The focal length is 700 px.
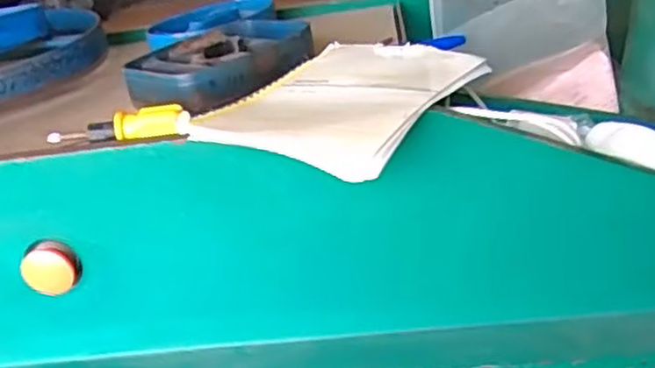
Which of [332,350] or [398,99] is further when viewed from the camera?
[332,350]

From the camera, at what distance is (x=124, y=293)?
1.745 ft

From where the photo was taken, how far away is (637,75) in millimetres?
646

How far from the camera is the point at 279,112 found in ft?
1.544

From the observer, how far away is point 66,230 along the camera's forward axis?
0.512 metres

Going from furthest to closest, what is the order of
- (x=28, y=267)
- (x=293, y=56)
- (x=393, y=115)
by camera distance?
(x=293, y=56)
(x=28, y=267)
(x=393, y=115)

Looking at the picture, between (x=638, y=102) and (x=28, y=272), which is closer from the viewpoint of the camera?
(x=28, y=272)

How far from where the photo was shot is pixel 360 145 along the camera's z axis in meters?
0.404

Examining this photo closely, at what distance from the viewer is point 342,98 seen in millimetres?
478

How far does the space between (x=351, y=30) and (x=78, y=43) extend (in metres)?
0.293

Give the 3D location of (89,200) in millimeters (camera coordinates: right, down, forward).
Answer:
(-170, 12, 498)

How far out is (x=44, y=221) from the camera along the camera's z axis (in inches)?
20.05

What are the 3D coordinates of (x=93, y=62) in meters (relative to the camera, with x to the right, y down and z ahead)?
(-0.234, -0.122, 0.700)

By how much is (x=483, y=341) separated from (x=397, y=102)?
0.189 meters

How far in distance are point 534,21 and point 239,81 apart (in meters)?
0.253

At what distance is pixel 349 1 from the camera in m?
0.808

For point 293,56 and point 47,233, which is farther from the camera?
point 293,56

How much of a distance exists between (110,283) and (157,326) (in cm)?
5.1

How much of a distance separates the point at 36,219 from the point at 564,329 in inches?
15.36

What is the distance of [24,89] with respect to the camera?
626 millimetres

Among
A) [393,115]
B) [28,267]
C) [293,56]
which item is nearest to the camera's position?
[393,115]

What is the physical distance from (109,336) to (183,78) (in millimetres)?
210

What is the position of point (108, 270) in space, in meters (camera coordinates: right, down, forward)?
(-0.164, 0.065, 0.524)
